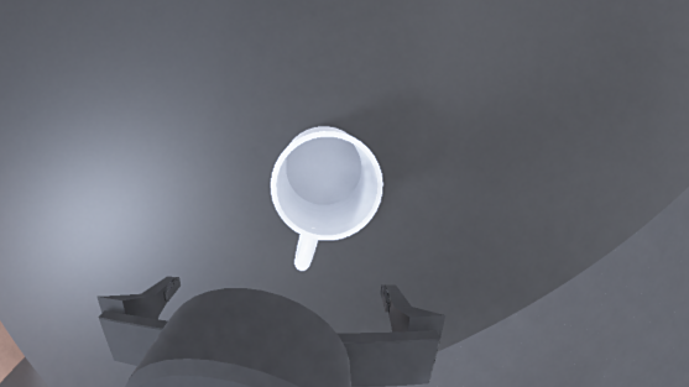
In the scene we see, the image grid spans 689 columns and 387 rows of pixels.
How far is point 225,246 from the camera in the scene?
0.922ft

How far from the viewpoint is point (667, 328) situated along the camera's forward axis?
4.461 ft

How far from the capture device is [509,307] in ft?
1.067

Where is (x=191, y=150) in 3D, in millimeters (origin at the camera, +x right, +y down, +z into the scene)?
(-128, -37, 259)

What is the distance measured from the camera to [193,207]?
0.270m

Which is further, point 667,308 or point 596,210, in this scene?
point 667,308

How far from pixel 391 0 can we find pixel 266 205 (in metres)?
0.202

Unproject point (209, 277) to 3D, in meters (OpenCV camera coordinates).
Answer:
(-0.125, 0.078, 0.287)

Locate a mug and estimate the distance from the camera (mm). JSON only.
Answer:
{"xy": [325, 188], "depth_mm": 273}

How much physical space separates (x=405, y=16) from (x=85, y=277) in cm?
40.4

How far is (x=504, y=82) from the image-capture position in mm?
268

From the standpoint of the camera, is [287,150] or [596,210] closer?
[287,150]

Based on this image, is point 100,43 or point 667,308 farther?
point 667,308

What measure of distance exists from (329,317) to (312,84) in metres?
0.211

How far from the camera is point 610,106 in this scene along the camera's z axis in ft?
0.925

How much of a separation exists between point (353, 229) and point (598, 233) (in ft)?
1.035

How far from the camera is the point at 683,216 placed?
114.9cm

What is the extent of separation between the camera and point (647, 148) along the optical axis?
0.981ft
